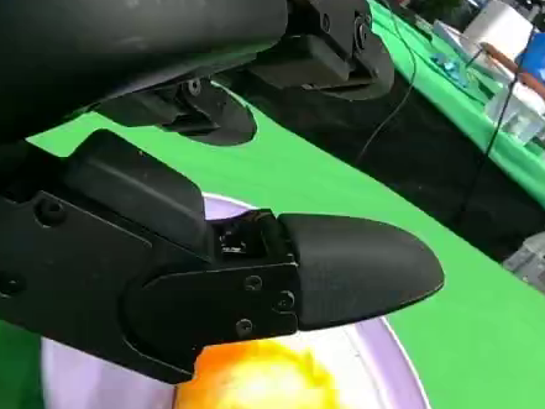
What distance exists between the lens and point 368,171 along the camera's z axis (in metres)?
0.871

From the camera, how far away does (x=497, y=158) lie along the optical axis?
32.12 inches

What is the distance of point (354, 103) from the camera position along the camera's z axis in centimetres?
81.1

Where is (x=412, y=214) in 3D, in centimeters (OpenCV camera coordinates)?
(14.9, 1.0, 51.5)

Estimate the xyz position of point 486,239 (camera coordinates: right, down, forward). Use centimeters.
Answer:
(40.2, 6.6, 90.2)

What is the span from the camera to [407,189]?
877 millimetres

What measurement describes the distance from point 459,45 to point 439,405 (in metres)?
1.404

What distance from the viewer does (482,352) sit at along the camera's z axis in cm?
38.3

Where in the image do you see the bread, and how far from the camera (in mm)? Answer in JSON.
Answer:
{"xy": [255, 405], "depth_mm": 168}

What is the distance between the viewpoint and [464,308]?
16.61 inches

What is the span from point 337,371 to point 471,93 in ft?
2.512

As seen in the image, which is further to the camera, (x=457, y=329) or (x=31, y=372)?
(x=457, y=329)

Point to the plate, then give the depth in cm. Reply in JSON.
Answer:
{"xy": [82, 396], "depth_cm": 17.8}

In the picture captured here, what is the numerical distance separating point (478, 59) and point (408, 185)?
0.701m

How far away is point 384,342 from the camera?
286mm

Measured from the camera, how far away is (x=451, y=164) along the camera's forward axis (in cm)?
83.9

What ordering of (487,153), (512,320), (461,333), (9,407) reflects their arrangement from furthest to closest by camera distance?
(487,153) > (512,320) > (461,333) > (9,407)

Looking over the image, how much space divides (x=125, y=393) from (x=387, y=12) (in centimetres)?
90.9

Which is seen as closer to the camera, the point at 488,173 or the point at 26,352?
the point at 26,352
